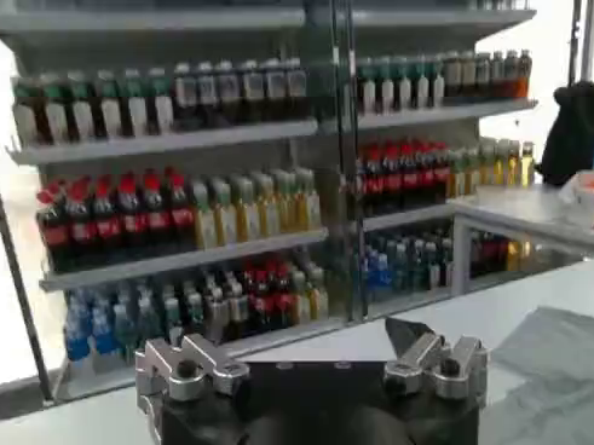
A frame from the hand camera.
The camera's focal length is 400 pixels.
The camera sees the surface at [455, 209] at a depth of 4.3 ft.
From the camera, the surface at [444, 44] is more distant than the surface at [286, 317] by 1.5 ft.
A straight line from the surface at [445, 290] to the surface at [444, 44] would be 3.7 ft long.
The camera is separated from the surface at [424, 211] by 5.0 ft.
The surface at [445, 290] lies at roughly 5.2 ft from the camera.
Measured from the camera, the surface at [578, 115] is 4.5 ft away.
